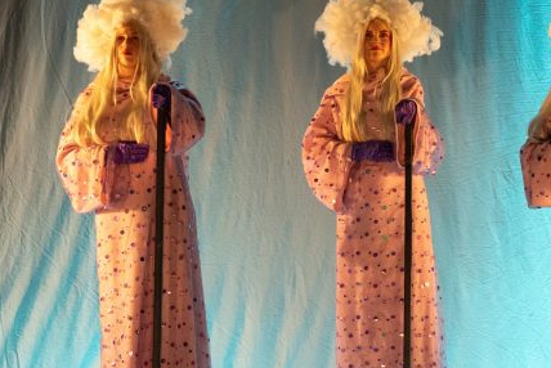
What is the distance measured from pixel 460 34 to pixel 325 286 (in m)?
1.34

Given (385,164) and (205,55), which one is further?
(205,55)

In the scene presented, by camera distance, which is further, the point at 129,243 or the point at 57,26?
the point at 57,26

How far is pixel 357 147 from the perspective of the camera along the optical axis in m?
5.33

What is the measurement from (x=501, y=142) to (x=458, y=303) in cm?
77

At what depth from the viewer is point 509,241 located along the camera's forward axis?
6106 mm

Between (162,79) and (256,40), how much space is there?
1.29 metres

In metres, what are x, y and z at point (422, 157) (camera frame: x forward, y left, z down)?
(5.31, -0.58, -0.10)

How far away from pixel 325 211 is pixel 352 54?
3.15 feet

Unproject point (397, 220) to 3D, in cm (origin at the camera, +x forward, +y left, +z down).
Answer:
(538, -49, 15)

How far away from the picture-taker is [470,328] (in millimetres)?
6066

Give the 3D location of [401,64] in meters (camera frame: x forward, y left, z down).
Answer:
(5.50, -0.51, -0.49)

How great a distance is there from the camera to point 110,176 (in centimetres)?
512

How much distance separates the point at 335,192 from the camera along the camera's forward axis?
5.35m

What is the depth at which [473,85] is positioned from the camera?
623 centimetres

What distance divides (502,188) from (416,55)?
82 centimetres

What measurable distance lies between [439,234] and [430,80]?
28.6 inches

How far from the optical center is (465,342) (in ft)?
19.9

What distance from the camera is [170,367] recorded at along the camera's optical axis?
16.8 feet

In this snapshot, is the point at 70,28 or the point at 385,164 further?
the point at 70,28

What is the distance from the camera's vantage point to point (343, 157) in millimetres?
5323
